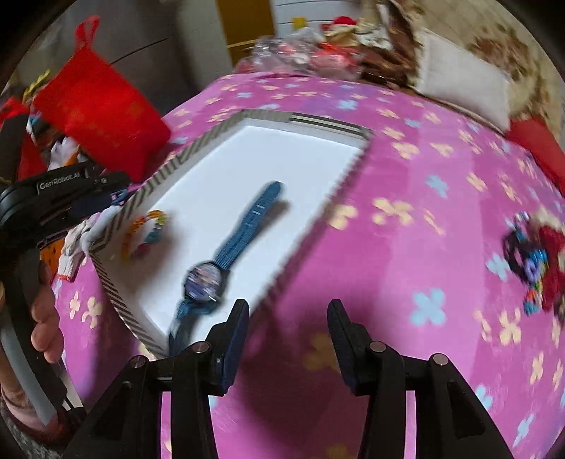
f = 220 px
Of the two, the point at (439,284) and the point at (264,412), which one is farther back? point at (439,284)
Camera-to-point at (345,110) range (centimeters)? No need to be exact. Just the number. 35
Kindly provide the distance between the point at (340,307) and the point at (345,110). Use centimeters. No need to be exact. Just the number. 40
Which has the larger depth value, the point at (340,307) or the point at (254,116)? point at (254,116)
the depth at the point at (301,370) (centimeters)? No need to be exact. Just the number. 14
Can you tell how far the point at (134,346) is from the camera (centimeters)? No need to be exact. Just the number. 16
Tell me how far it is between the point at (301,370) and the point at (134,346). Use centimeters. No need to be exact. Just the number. 16
